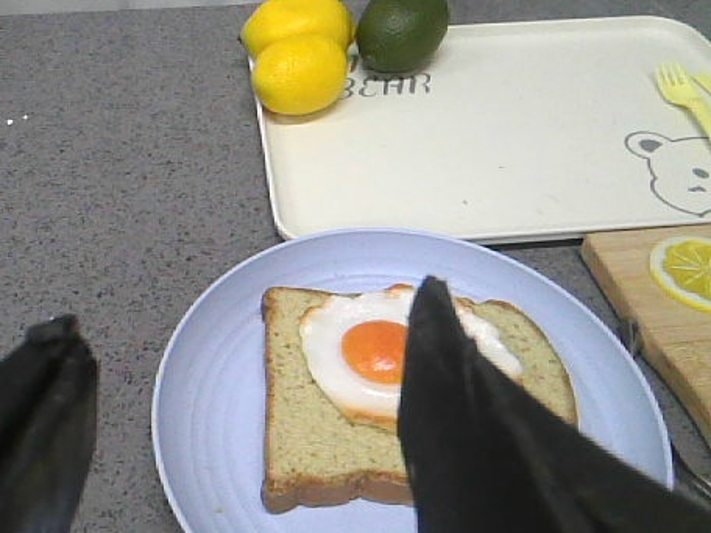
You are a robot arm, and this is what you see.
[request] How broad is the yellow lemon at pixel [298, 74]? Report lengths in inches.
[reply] ~2.7 inches
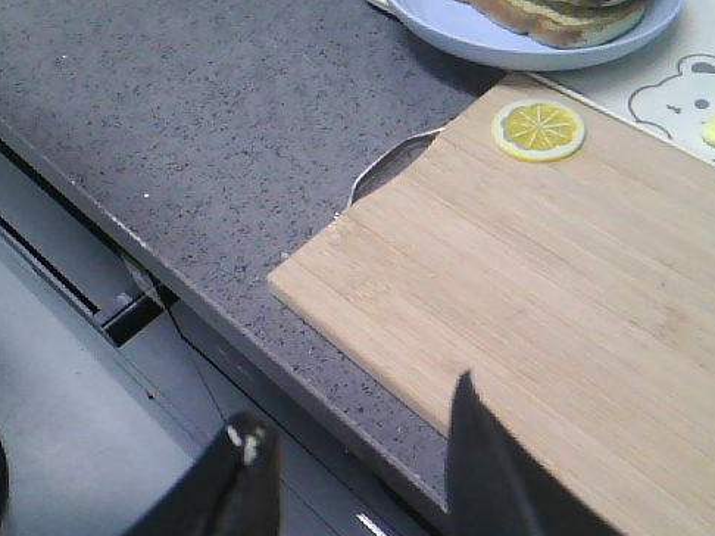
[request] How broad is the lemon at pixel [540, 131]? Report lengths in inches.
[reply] ~2.3 inches
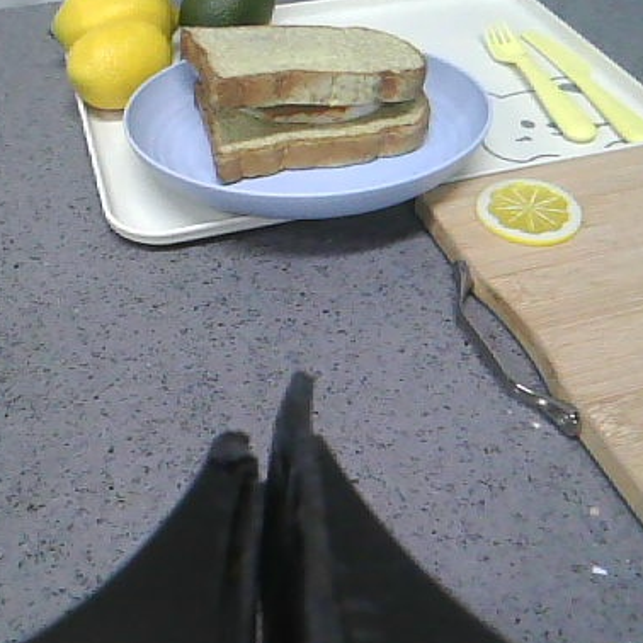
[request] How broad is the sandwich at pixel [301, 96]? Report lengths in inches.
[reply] ~5.6 inches
